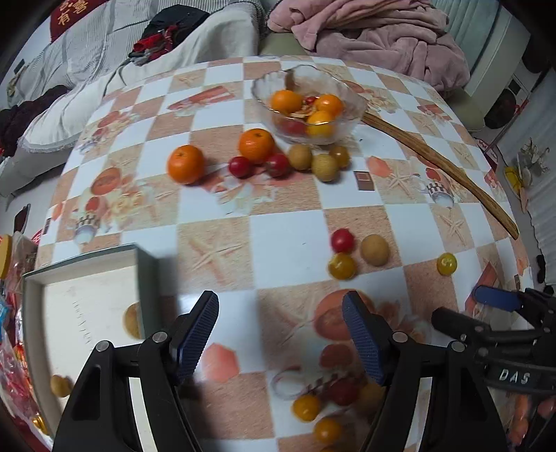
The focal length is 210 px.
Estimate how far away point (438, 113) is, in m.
0.29
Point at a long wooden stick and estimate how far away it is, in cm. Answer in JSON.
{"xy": [406, 138], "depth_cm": 22.9}
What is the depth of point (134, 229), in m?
0.17
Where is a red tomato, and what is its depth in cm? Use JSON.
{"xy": [342, 240], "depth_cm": 16.2}
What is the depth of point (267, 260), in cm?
16.9
